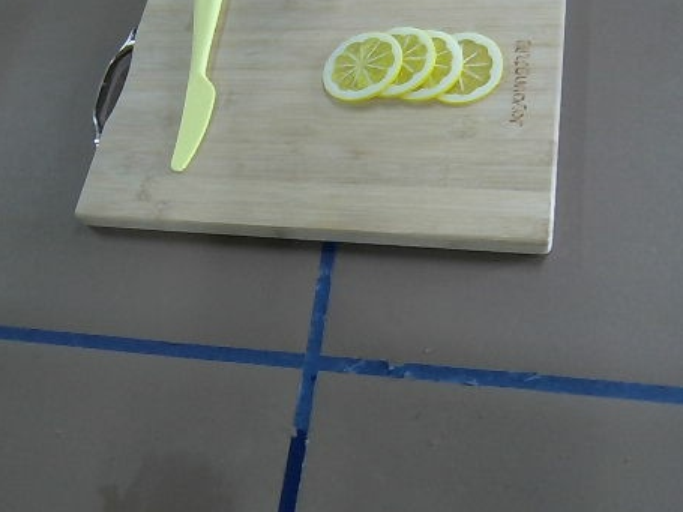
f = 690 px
the surface at (662, 194) camera range	43.2 centimeters.
the surface at (544, 341) distance from the surface at (662, 194)	12.3 centimeters.
3D dist the surface at (92, 335) to the surface at (267, 304)	12.5 centimeters.
lens-to-surface at (92, 335) distance	47.8 centimeters.
